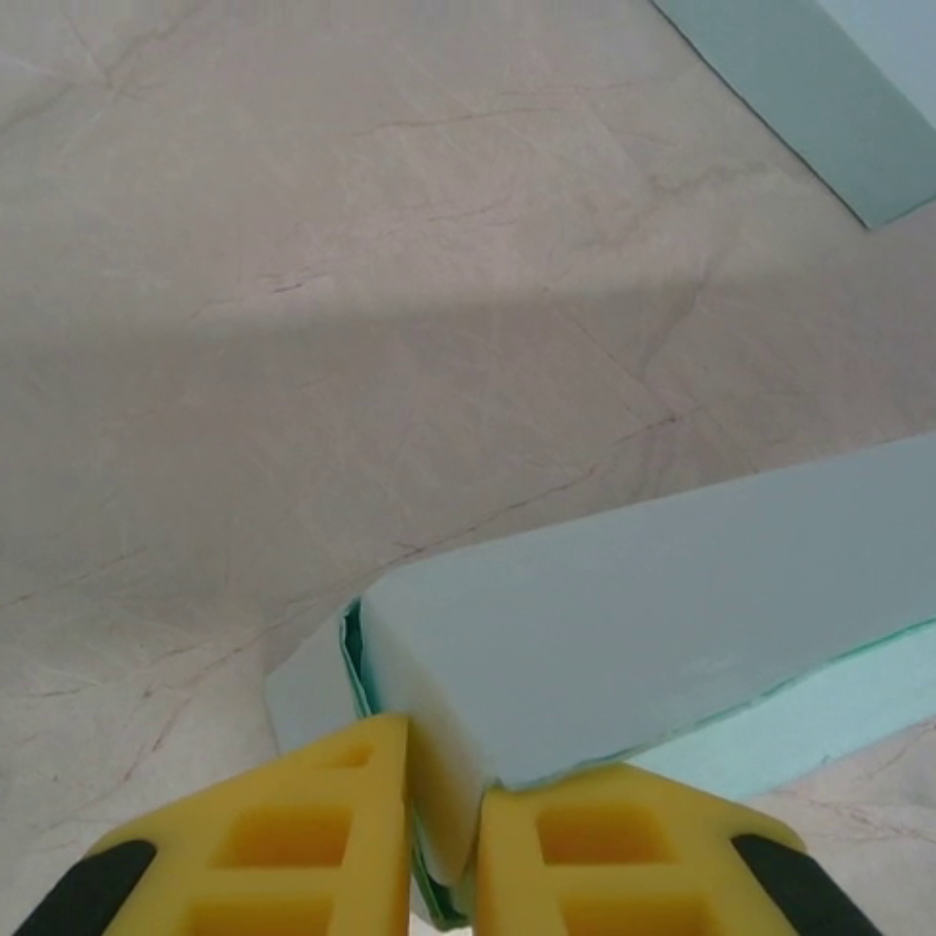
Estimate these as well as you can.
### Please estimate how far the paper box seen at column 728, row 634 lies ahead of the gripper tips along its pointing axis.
1.0 cm

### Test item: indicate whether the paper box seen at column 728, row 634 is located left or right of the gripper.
right

